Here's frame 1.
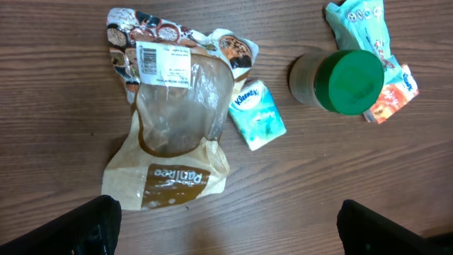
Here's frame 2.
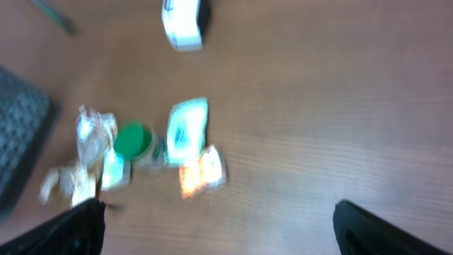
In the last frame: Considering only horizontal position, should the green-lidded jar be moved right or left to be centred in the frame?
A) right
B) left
A
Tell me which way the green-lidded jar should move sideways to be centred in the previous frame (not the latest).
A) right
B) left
B
